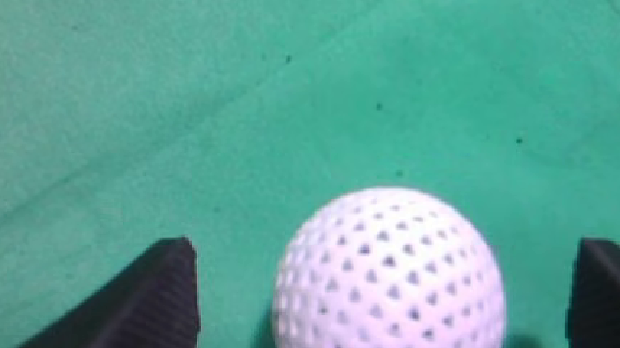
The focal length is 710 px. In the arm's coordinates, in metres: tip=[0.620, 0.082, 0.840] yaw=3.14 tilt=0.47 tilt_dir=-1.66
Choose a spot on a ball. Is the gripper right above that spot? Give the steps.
Ball: pixel (388, 311)
Spot straight below the gripper: (390, 293)
Error right in the picture ≈ -0.002 m
Error up in the picture ≈ 0.001 m
Picture right, in the arm's axes = (cos(yaw), sin(yaw)) = (cos(3.14), sin(3.14)) = (-1.000, 0.002)
Picture up, in the arm's axes = (-sin(yaw), cos(yaw)) = (-0.002, -1.000)
Move = error right * picture right + error up * picture up = -0.002 * (-1.000, 0.002) + 0.001 * (-0.002, -1.000) = (0.002, -0.001) m
Goal = tip + move = (0.620, 0.082) + (0.002, -0.001) = (0.622, 0.081) m
Length of the move = sqrt(0.002^2 + (-0.001)^2) = 0.002 m
Lined up (within 0.02 m)? 0.002 < 0.02, so yes
